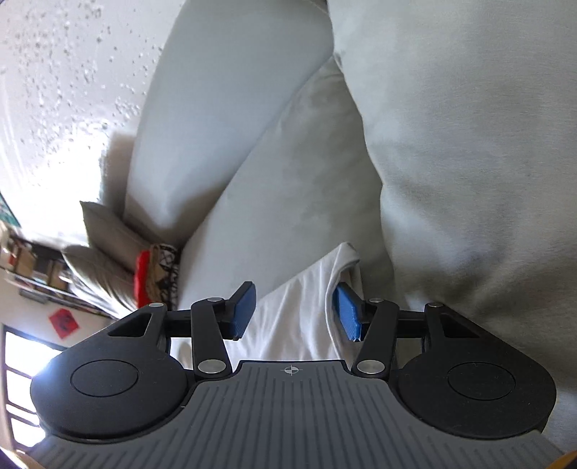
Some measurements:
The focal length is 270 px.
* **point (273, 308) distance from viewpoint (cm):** 24.0
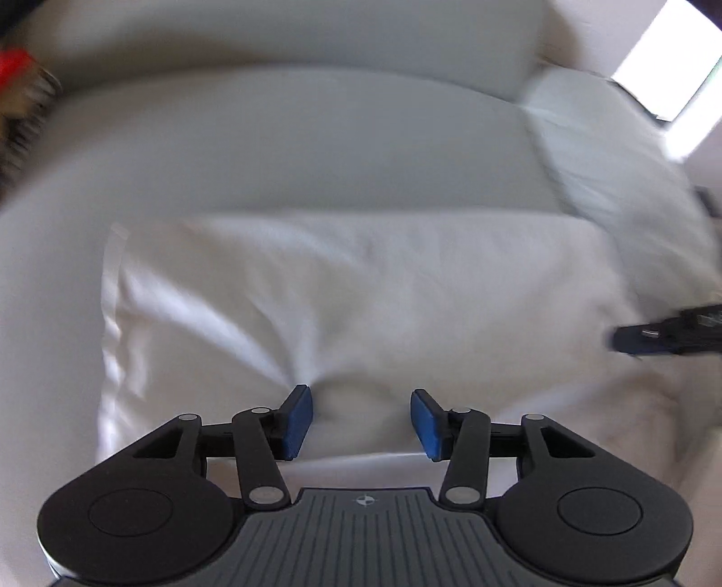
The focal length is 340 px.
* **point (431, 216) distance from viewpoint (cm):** 23.5
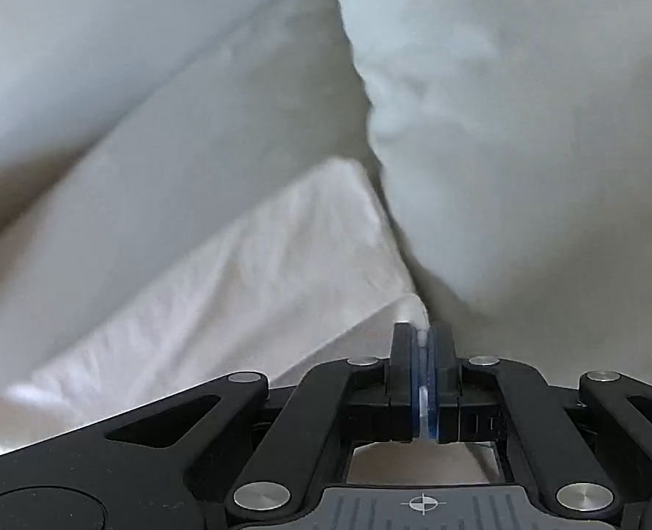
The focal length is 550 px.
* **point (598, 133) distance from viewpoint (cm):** 17.3
